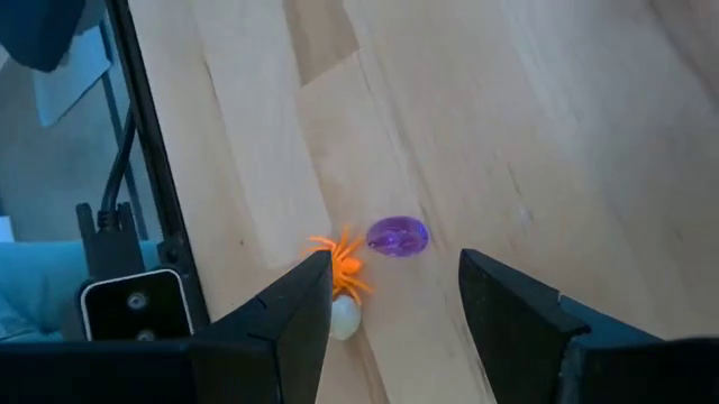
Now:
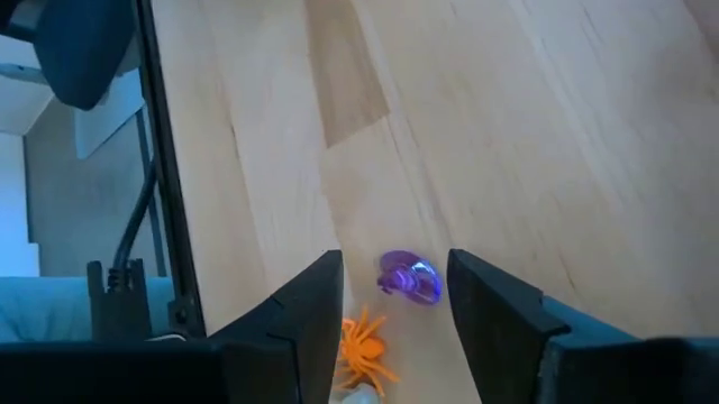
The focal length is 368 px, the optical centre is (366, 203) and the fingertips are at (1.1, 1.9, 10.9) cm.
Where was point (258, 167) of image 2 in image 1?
[236, 108]
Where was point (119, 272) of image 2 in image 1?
[108, 213]
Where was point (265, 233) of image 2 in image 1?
[247, 172]
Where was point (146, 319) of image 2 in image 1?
[138, 257]
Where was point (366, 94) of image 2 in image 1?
[336, 26]
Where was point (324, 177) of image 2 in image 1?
[300, 115]
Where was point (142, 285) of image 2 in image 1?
[131, 227]
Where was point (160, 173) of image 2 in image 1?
[138, 121]
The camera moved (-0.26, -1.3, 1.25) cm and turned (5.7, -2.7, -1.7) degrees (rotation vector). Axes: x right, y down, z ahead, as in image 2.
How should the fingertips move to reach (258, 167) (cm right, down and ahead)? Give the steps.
In image 1: (236, 108)
Lens distortion: small
Without the rotation = (236, 108) rotated by (-5.7, 2.7, 1.7) degrees = (260, 144)
Disparity in y = 144 - 167 = -23 px
Pixels from centre = 144 - 203 = -59 px
Depth = (focal length × move down - pixels from centre × move ahead) / disparity = (368 × (-1.3) - (-59) × 1.25) / (-23) = (-478.4 - (-73.75)) / (-23) = -404.65 / (-23) = 17.6 cm
Right of the camera = (x - centre x) × depth / focal length = (258 - 366) × 17.6 / 368 = -5.2 cm
Down from the camera = (y - centre y) × depth / focal length = (167 - 203) × 17.6 / 368 = -1.7 cm
Offset = (right, down, depth) - fingertips = (-5.2, -1.7, 17.6) - (1.1, 1.9, 10.9) = (-6.3, -3.6, 6.7) cm
Between the fingers? no
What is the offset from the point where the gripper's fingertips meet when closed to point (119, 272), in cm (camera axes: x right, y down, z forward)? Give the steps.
In image 1: (108, 213)
Lens distortion: small
Without the rotation = (108, 213) rotated by (-5.7, 2.7, 1.7) degrees = (131, 242)
Disparity in y = 242 - 272 = -30 px
Pixels from centre = 242 - 203 = 39 px
Depth = (focal length × move down - pixels from centre × move ahead) / disparity = (368 × (-1.3) - 39 × 1.25) / (-30) = (-478.4 - 48.75) / (-30) = -527.15 / (-30) = 17.6 cm
Right of the camera ≈ -12.0 cm
Down from the camera ≈ 3.4 cm
Offset = (right, down, depth) - fingertips = (-12.0, 3.4, 17.6) - (1.1, 1.9, 10.9) = (-13.1, 1.5, 6.7) cm
Between the fingers? no
